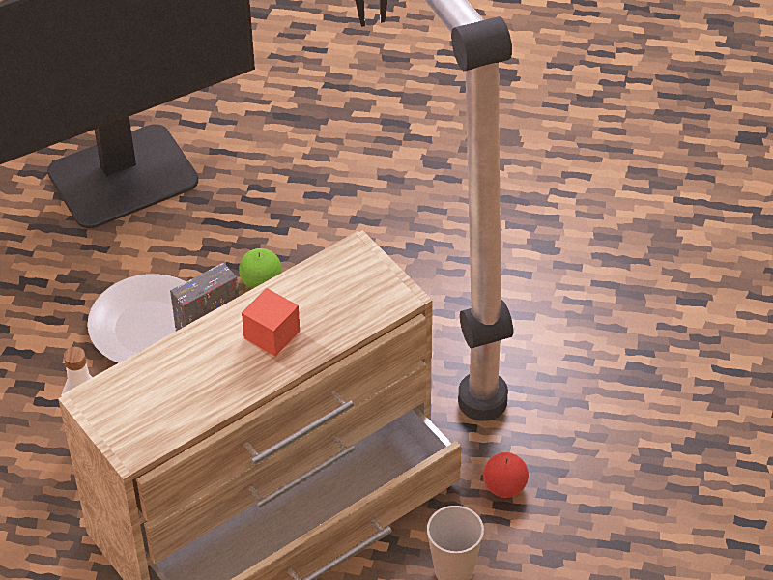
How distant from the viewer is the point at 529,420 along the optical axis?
3093 mm

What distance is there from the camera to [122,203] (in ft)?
11.087

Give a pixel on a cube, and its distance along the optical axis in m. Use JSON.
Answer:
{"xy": [271, 322], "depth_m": 2.736}

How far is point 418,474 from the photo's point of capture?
2.915m

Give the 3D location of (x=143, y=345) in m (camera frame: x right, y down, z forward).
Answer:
(-0.381, 0.087, 3.190)

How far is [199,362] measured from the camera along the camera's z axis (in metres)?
2.761

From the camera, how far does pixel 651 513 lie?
2.982 m

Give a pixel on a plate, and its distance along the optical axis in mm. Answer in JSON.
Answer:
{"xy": [132, 315], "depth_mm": 3230}

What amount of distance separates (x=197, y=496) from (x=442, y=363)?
1.823 ft

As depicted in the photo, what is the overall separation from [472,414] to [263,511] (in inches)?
14.05

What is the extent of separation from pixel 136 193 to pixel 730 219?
985 mm

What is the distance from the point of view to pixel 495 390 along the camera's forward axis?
3070mm

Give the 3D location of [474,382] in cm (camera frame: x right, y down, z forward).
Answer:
(13.3, 13.8, 305.1)

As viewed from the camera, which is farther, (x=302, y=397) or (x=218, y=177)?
(x=218, y=177)

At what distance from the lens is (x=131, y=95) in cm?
330.4

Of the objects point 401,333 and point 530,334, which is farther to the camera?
point 530,334

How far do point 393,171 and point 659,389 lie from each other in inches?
24.37

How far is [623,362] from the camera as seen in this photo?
124.60 inches

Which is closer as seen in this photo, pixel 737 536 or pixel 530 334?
pixel 737 536
